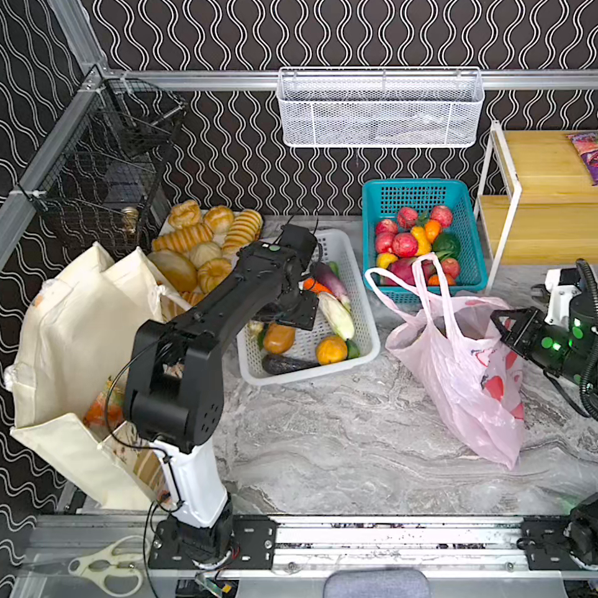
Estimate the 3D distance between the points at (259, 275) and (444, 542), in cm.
54.8
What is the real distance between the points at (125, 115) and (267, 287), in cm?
64.9
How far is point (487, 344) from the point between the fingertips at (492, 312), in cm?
6.0
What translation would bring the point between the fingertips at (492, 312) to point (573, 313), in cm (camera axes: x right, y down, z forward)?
4.2, -1.8, -19.3
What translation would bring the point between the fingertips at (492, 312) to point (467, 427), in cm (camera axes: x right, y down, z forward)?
-3.1, 19.5, 3.6
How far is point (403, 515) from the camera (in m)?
0.795
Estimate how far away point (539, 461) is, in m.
0.845
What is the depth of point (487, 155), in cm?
97.5
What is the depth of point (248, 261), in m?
0.657
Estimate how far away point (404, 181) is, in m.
1.180
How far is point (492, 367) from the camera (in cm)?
78.0
